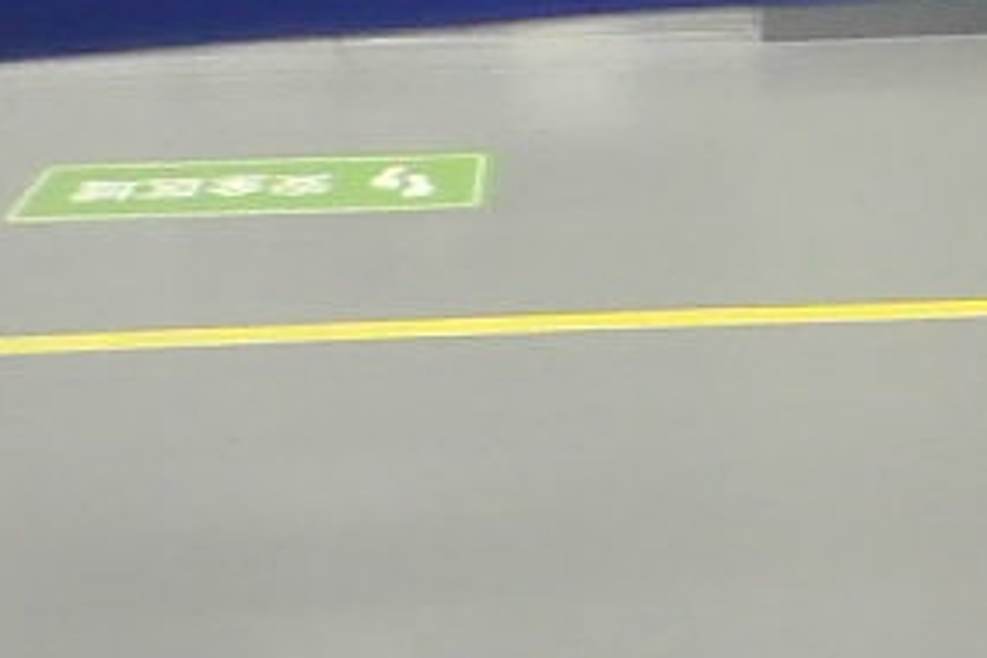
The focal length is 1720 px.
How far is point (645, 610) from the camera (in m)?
1.754
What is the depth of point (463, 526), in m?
1.877
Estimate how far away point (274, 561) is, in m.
1.820
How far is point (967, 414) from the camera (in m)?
2.092
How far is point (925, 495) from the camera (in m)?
1.922
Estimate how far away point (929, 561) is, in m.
1.833
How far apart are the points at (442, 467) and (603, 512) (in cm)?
21.6
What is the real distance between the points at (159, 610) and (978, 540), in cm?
85.4
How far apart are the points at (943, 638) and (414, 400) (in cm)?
78.6
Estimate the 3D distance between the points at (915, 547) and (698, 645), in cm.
28.9
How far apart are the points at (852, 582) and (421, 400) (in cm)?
65.6
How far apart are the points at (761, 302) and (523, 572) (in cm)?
71.8
